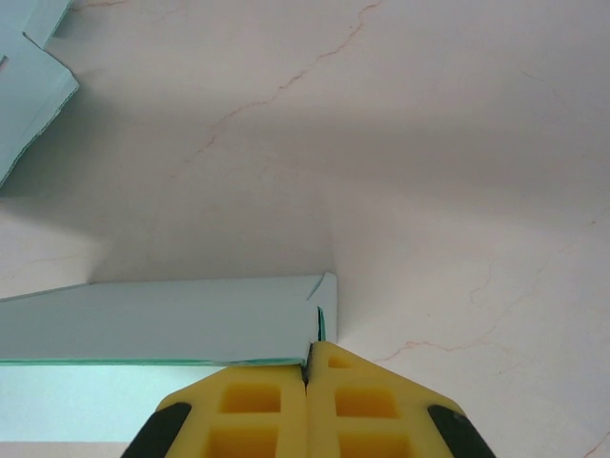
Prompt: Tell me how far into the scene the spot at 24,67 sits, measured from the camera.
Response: Around 239 millimeters

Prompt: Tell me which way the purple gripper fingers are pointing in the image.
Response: The gripper fingers are yellow, not purple, and they point up from the bottom edge.

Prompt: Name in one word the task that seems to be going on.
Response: folding

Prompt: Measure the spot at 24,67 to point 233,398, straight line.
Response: Around 273 millimeters

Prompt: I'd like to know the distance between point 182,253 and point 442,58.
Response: Around 187 millimeters

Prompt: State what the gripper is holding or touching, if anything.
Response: the edge of a pale teal cardboard-like piece

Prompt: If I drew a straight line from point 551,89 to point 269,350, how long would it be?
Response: Around 212 millimeters

